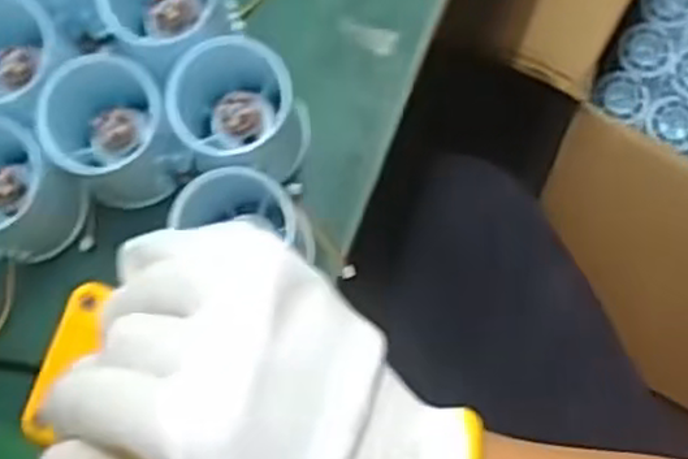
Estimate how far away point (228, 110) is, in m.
0.378
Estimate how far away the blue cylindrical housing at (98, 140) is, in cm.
39.5
